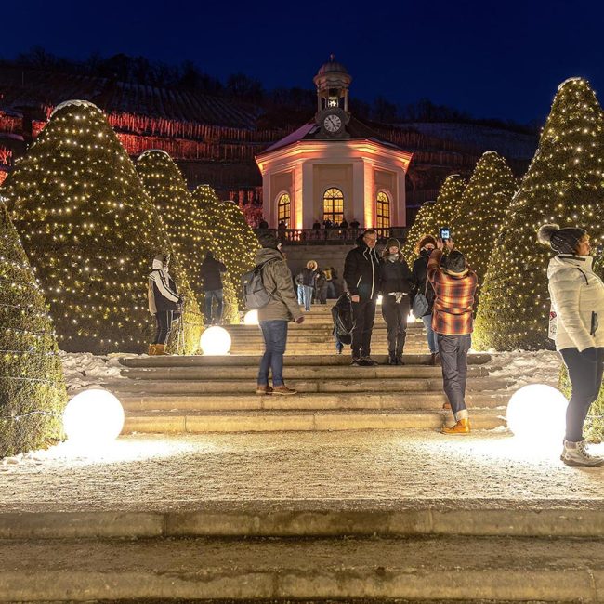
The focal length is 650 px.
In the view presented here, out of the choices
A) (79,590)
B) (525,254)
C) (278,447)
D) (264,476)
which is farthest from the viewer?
(525,254)

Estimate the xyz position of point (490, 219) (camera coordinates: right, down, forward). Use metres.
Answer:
(4.46, -1.95, 15.43)

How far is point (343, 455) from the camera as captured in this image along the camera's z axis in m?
5.61

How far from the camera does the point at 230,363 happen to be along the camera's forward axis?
9.19m

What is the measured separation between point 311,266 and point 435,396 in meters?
11.0

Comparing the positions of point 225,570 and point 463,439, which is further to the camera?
point 463,439

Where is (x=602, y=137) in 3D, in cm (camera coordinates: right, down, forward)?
(519, -283, 1126)

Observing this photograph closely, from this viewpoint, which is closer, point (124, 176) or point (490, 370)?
point (490, 370)

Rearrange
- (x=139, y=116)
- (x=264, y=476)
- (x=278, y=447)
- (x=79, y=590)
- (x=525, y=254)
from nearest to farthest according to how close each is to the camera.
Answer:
(x=79, y=590)
(x=264, y=476)
(x=278, y=447)
(x=525, y=254)
(x=139, y=116)

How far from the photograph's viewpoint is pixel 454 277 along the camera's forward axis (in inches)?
264

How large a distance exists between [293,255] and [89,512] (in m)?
27.5

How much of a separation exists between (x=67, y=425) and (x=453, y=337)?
3.84 metres

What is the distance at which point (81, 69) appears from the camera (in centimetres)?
6272

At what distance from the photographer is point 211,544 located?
12.2 feet

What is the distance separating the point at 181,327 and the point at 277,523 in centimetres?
760

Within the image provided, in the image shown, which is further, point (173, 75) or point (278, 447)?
point (173, 75)

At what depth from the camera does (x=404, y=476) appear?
4.79 m

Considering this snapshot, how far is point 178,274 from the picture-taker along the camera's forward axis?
11.5 metres

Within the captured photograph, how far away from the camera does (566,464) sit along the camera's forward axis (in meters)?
5.10

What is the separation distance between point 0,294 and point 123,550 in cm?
307

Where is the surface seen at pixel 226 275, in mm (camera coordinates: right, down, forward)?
(-2011, -703, 17297)

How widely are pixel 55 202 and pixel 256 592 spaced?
8997 millimetres

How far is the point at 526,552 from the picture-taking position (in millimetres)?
3516
